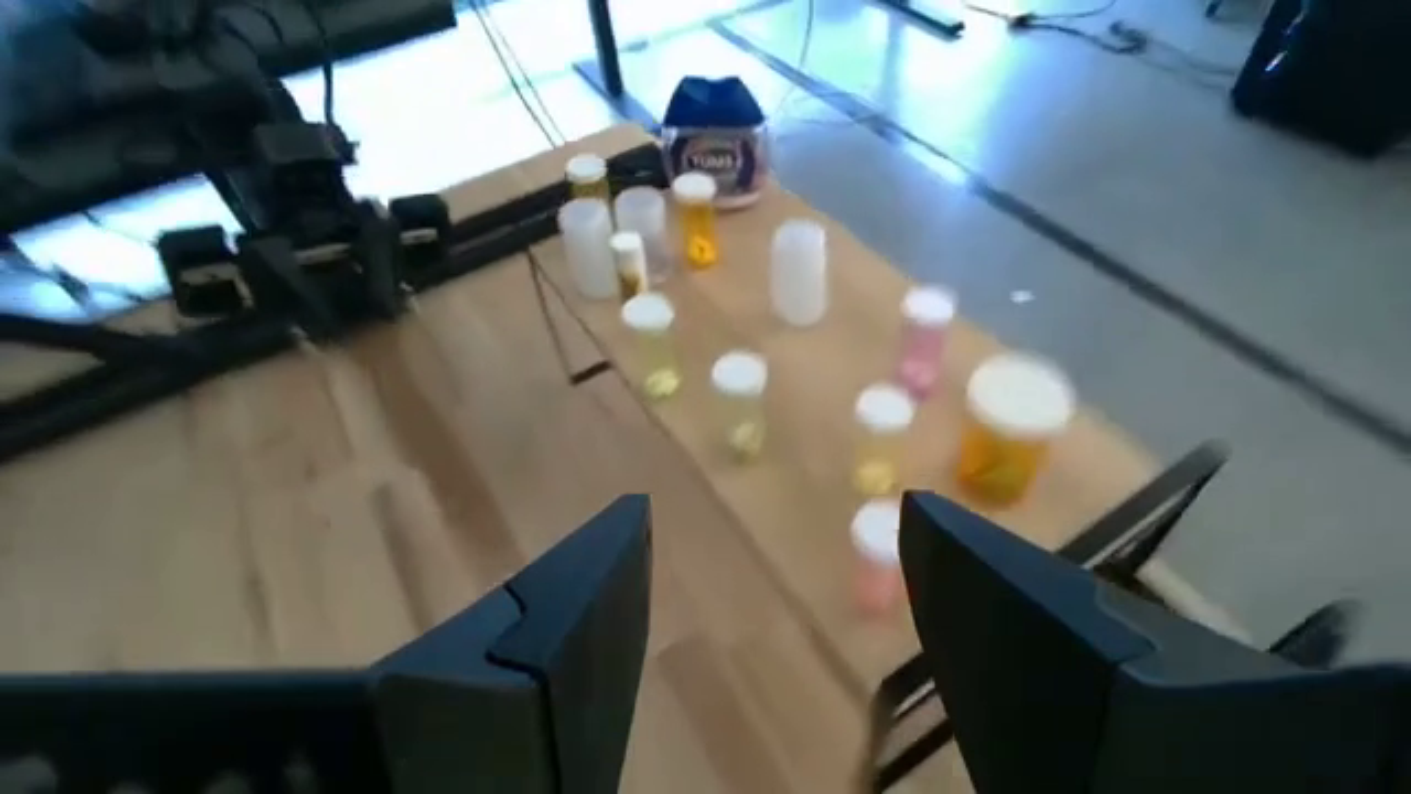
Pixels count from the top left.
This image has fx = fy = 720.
> The white cap at (1021, 398) is where the large blue-topped bottle needs to go. Does it have to move closer to the camera or farther from the camera?
Closer
> For horizontal centring in the photo, must the white cap at (1021, 398) travel left or right?
Left
> Which way, up or down in the image, would the white cap at (1021, 398) have to slide to end up at the large blue-topped bottle?
Up
> In this wrist-camera shot, is the white cap at (1021, 398) to the right or the left of the large blue-topped bottle?
Right
> Given a 0.073 meters finger opening, is the white cap at (1021, 398) too wide?
No
